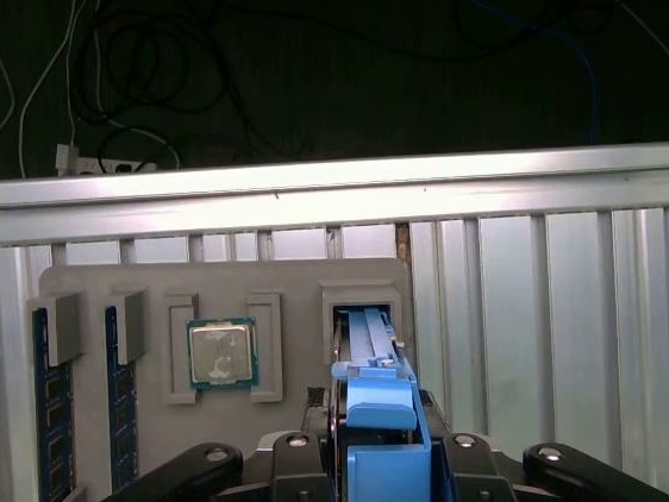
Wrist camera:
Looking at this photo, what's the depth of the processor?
about 252 millimeters
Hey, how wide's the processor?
about 36 millimeters
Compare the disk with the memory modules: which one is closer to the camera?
the disk
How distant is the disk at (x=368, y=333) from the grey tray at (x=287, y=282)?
about 83 millimeters
